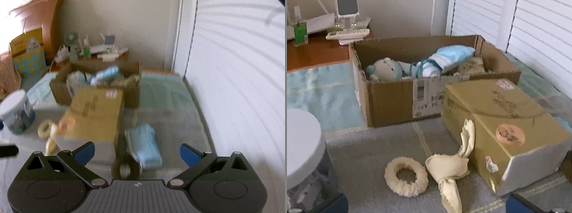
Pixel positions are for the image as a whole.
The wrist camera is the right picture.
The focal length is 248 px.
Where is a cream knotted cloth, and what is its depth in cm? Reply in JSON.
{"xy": [451, 173], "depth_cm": 23.9}
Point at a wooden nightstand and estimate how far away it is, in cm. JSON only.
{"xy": [297, 54], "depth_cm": 62.2}
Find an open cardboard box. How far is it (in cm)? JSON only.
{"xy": [393, 100], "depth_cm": 28.9}
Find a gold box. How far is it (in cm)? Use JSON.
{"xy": [506, 129], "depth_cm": 22.8}
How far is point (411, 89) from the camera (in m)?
0.287
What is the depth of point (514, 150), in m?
0.208
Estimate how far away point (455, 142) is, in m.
0.299
